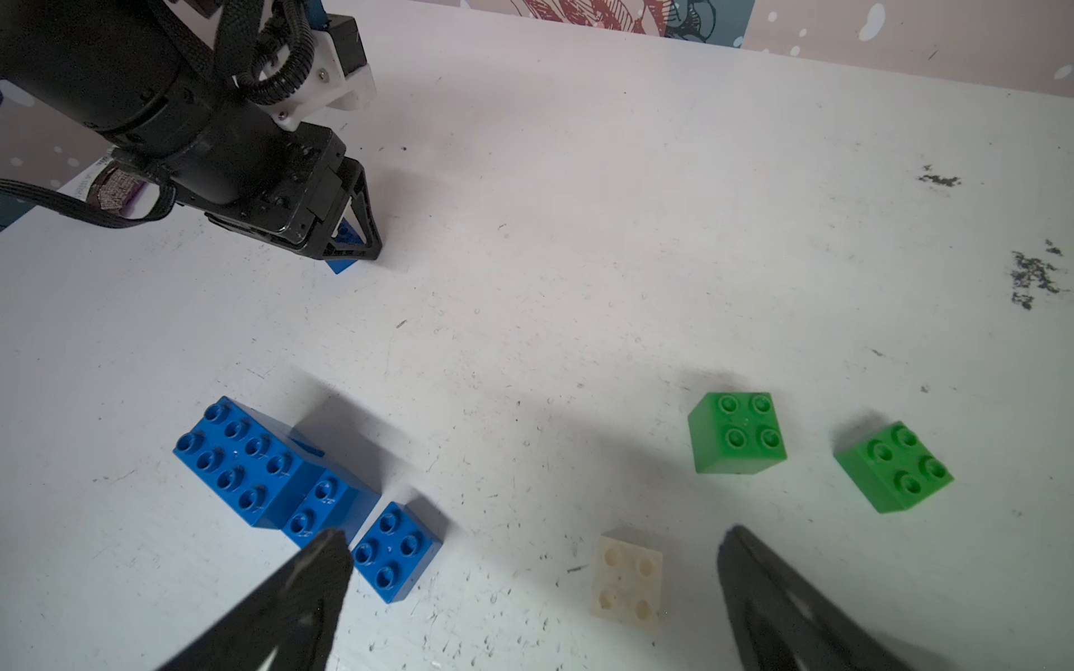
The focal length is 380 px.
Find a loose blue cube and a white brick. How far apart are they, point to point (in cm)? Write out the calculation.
Loose blue cube: at (396, 548), depth ≈ 19.2 cm
White brick: at (627, 579), depth ≈ 17.7 cm
Difference in the image plane ≈ 11.4 cm
Depth difference = 19.2 − 17.7 = 1.5 cm
Total distance = √(difference in the image plane² + depth difference²) = √(11.4² + 1.5²) = 11.5 cm
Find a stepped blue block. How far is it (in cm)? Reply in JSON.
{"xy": [245, 459], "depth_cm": 18.1}
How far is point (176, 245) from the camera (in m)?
0.34
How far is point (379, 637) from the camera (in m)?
0.19
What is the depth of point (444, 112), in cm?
39.8
